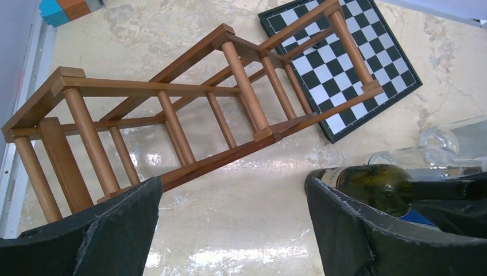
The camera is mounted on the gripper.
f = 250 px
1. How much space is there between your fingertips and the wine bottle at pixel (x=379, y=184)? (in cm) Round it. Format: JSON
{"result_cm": 26}
